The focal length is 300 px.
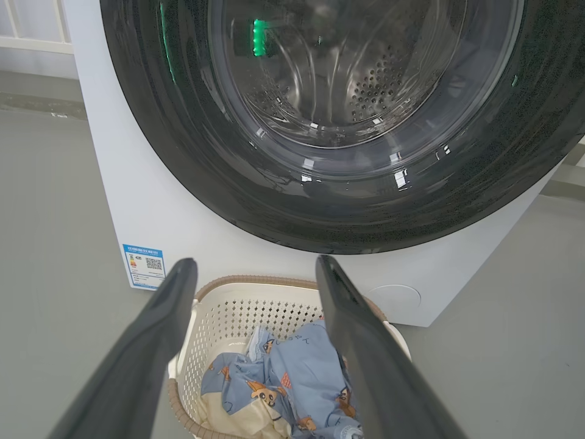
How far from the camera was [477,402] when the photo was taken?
526 millimetres

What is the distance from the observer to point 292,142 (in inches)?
15.42

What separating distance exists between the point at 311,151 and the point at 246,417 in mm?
341

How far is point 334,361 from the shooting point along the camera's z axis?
41.4 cm

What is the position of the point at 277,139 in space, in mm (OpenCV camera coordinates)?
(-20, -101, 383)

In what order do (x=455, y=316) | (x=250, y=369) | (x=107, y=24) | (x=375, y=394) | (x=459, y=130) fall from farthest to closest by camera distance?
(x=455, y=316) → (x=250, y=369) → (x=459, y=130) → (x=107, y=24) → (x=375, y=394)

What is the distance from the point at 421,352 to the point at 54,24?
144.4cm

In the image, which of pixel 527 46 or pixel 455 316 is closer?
pixel 527 46

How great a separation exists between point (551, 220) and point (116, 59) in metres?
1.351

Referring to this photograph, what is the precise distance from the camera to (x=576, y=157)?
53.84 inches

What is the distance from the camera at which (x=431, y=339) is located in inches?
23.86

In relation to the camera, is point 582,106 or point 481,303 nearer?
point 582,106

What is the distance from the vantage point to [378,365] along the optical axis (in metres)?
0.076

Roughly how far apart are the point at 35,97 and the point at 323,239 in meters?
1.210

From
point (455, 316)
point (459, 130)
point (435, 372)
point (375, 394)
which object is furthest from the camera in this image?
point (455, 316)

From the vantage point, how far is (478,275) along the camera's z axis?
0.784 metres

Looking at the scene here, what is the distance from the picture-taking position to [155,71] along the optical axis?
28.5cm

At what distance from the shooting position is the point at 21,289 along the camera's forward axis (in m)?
0.500

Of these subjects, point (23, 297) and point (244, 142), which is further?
point (23, 297)

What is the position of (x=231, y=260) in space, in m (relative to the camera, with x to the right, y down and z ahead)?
(-0.099, 0.066, 0.482)

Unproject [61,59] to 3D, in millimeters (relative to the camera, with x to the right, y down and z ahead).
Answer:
(-903, -630, 1074)

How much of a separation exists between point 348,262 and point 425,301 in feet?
0.566

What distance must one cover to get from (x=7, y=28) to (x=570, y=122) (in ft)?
5.024
